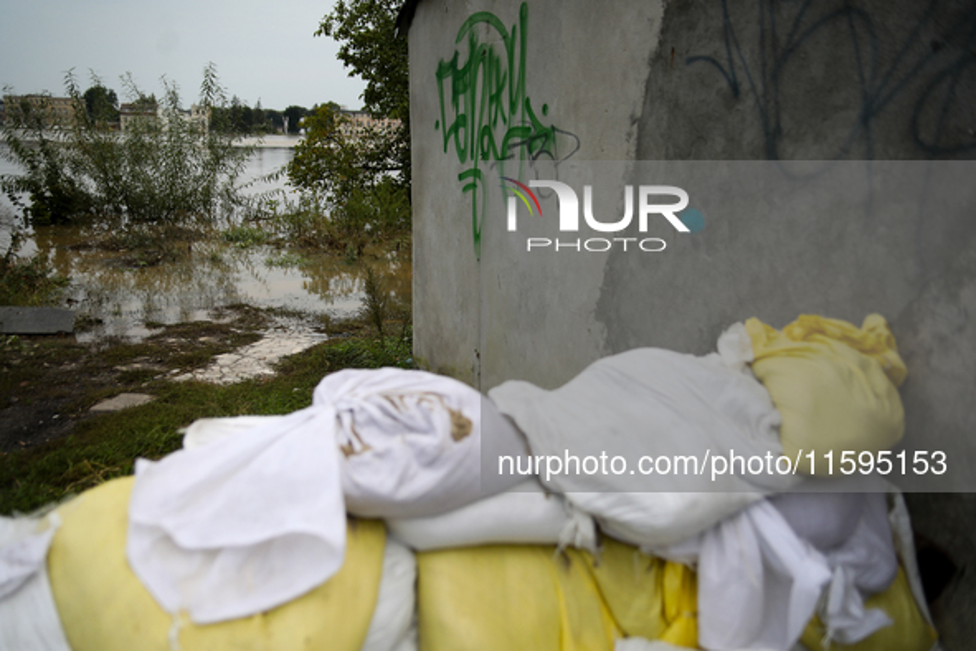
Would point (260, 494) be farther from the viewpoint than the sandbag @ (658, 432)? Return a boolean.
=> false
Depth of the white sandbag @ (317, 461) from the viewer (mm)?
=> 1232mm
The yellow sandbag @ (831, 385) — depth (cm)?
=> 133.6cm
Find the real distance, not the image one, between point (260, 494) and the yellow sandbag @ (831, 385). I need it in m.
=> 0.948m
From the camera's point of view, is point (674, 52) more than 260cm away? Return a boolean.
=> false
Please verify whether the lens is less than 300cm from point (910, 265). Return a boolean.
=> true
